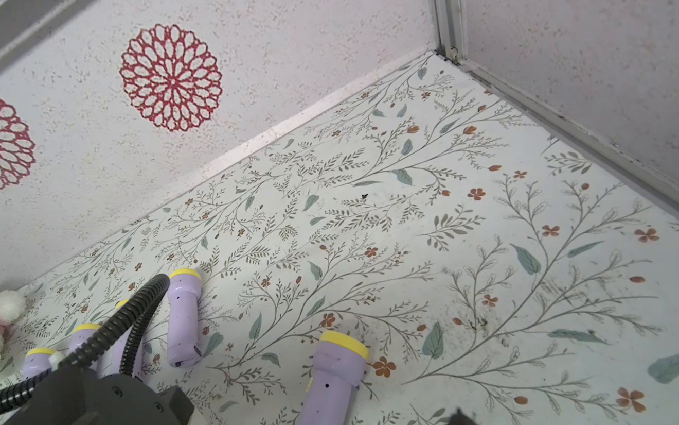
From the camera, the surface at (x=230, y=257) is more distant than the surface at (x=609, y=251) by 0.151 m.
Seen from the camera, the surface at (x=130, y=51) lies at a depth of 0.537 m.
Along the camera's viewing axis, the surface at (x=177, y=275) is 0.432 m out.
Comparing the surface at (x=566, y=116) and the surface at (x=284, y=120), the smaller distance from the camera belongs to the surface at (x=566, y=116).
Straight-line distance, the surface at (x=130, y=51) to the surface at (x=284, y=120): 0.294 m.
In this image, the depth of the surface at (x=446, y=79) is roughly 0.582 m.
